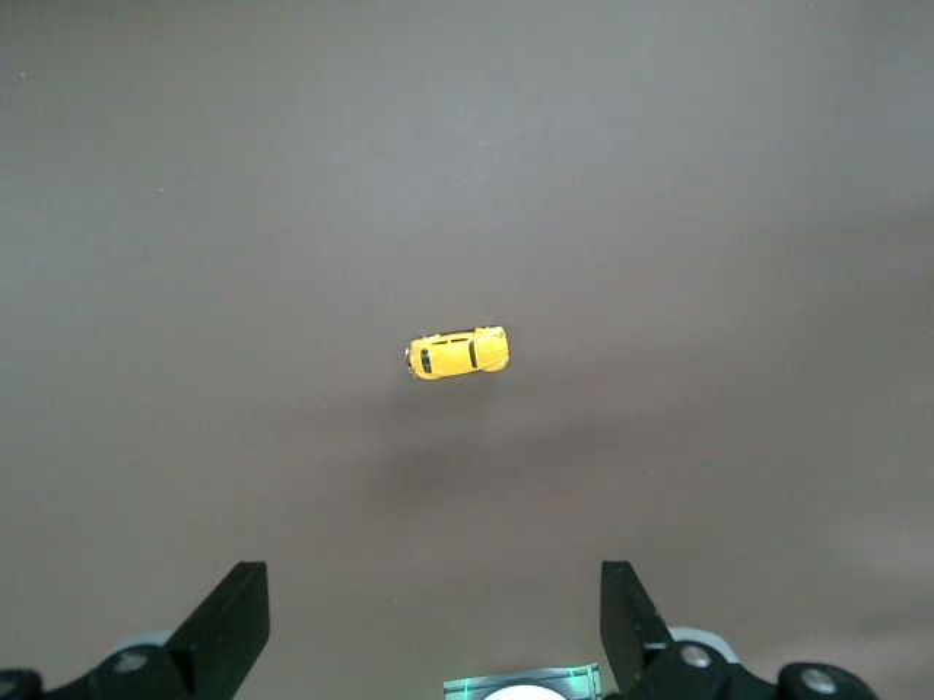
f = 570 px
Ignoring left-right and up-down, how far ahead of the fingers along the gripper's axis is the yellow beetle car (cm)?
43.1 centimeters
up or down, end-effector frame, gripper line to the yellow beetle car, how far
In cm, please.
up: 2.4 centimeters
